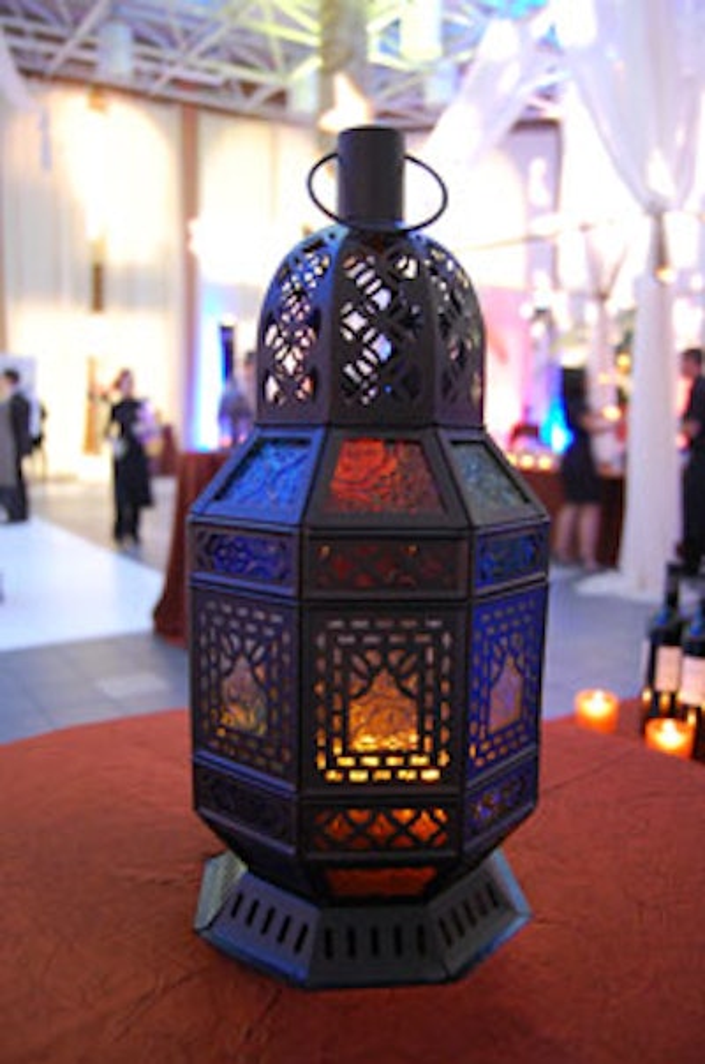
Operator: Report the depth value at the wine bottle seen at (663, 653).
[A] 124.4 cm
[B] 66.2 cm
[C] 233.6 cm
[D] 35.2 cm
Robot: C
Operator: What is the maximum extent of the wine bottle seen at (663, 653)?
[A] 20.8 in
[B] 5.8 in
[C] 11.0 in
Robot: C
